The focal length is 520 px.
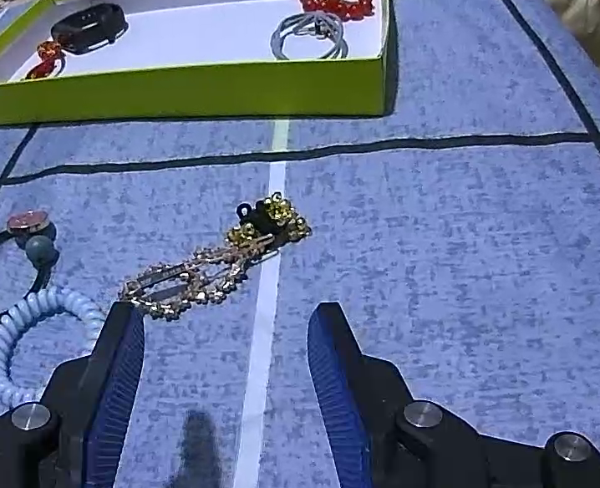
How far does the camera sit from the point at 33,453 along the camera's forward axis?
0.07 metres

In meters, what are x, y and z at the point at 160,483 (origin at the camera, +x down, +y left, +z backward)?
(0.075, 0.040, -0.142)

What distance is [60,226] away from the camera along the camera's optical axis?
220 mm

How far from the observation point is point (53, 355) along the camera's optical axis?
0.18m

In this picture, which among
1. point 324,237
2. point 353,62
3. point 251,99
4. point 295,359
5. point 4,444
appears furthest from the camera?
point 251,99

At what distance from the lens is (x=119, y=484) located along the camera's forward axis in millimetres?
142

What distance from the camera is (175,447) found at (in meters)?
0.15

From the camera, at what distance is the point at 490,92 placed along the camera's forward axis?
0.25 meters

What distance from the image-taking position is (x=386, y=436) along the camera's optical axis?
3.12 inches

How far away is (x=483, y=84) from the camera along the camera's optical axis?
25.3 cm

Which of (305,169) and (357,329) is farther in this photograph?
(305,169)

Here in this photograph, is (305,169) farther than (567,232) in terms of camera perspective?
Yes

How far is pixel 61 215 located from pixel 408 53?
20.9cm

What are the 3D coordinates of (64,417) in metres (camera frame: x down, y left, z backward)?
(0.030, 0.038, -0.077)

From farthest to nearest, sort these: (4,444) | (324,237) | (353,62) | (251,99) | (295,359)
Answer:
(251,99) > (353,62) > (324,237) > (295,359) > (4,444)

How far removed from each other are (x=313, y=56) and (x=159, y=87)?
94mm

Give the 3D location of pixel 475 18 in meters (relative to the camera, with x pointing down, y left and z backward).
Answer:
(-0.141, -0.118, -0.298)

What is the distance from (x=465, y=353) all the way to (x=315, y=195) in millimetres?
93

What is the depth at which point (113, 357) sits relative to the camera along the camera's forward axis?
9.5 cm

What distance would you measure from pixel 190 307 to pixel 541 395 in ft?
0.42

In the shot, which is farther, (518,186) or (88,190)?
(88,190)

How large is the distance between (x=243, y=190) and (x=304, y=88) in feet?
0.20

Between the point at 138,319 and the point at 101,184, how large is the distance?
14.3 centimetres
